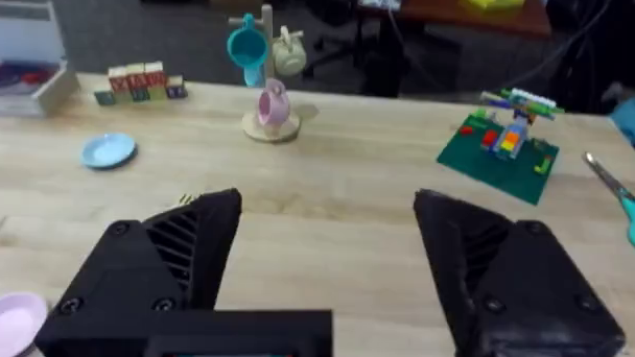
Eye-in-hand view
**Question:** Range to the spot at (356, 62) in cm? Reply in plain English.
**Answer:** Relative to the camera, the spot at (356, 62) sits at a depth of 250.4 centimetres.

**Question:** Out of the spot at (291, 10) and the spot at (212, 91), which is closer in? Reply in plain English.
**Answer:** For the spot at (291, 10) versus the spot at (212, 91), closer to the camera is the spot at (212, 91).

**Question:** The spot at (133, 99) vs the spot at (334, 40): is the first one nearer the camera?
**Answer:** Yes.

**Question:** Work out how far the spot at (148, 113) is from the camera's viewpoint. I need it in cm. Reply in plain English.
**Answer:** The spot at (148, 113) sits 69.0 centimetres from the camera.

**Question:** How far off is the spot at (148, 113) from the spot at (212, 91) in cm? Reply in plain English.
**Answer:** A string stretched from the spot at (212, 91) to the spot at (148, 113) would measure 12.4 centimetres.

